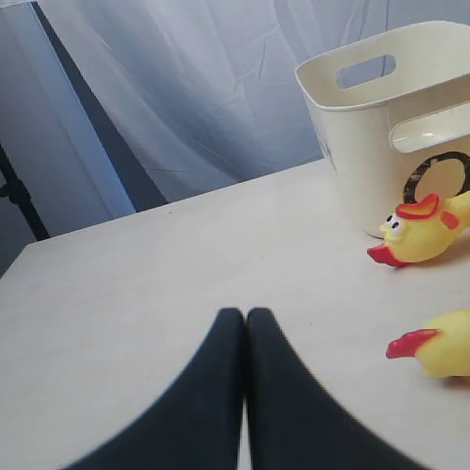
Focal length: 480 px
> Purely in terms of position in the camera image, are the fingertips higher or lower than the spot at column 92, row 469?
Higher
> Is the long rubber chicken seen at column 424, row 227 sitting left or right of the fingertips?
Right
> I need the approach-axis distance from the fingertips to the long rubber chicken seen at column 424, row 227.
10.5 in
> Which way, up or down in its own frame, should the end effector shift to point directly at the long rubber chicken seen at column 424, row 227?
Down
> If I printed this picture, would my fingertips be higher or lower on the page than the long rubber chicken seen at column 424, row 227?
Lower
